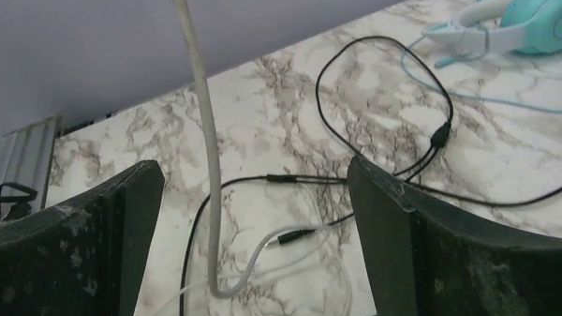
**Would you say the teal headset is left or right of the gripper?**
For the teal headset, it's right.

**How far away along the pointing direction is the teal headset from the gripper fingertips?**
I'd say 26.8cm.

